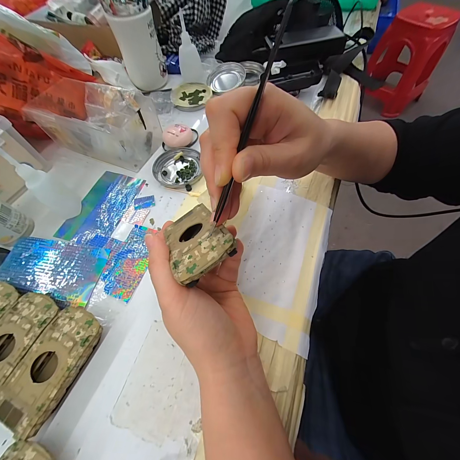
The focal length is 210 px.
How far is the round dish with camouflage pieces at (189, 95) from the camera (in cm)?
42.0
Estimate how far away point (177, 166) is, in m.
0.33
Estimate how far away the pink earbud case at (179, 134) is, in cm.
35.2
